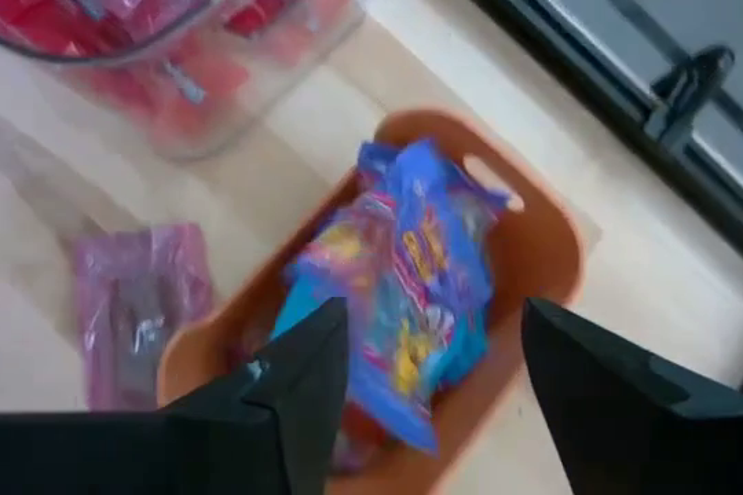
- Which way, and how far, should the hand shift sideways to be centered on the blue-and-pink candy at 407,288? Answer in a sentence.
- That's 1.0 centimeters to the left.
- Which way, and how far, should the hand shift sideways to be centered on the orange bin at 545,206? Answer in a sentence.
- That's 4.8 centimeters to the right.
